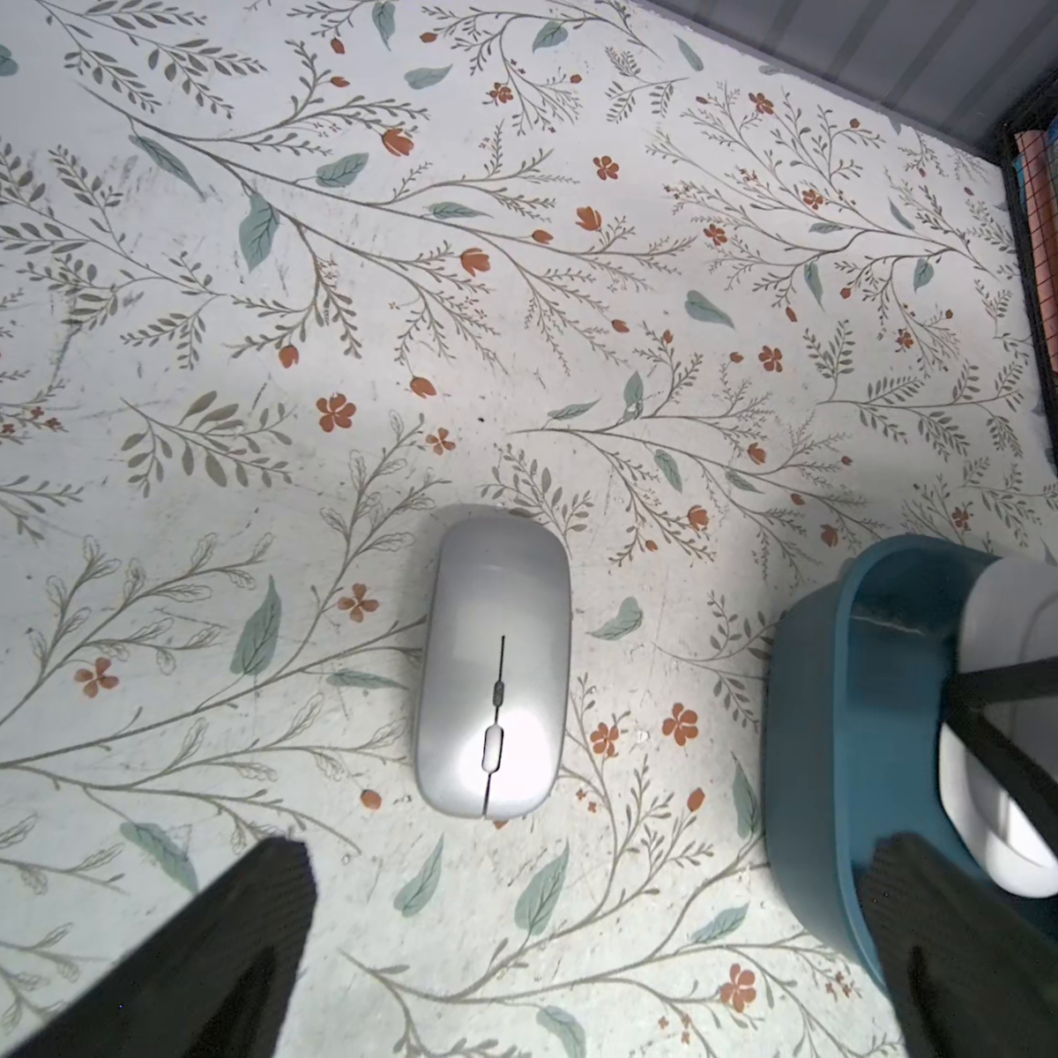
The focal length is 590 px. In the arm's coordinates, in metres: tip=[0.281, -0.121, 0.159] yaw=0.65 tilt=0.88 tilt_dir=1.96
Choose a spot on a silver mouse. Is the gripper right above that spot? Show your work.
Silver mouse: pixel (497, 648)
Where the gripper would land: (474, 813)
Offset right in the image ≈ 0.004 m
Offset up in the image ≈ 0.053 m
Image right, in the arm's axes = (cos(yaw), sin(yaw)) = (cos(0.65), sin(0.65)) = (0.796, 0.605)
Image up, in the arm's axes = (-sin(yaw), cos(yaw)) = (-0.605, 0.796)
Move = offset right · image right + offset up · image up = 0.004 · (0.796, 0.605) + 0.053 · (-0.605, 0.796) = (-0.029, 0.045) m
New position = tip + move = (0.281, -0.121) + (-0.029, 0.045) = (0.252, -0.076) m
Length of the move = √((-0.029)² + 0.045²) = 0.054 m
Lined up (within 0.02 m)? 0.054 ≥ 0.02, so no
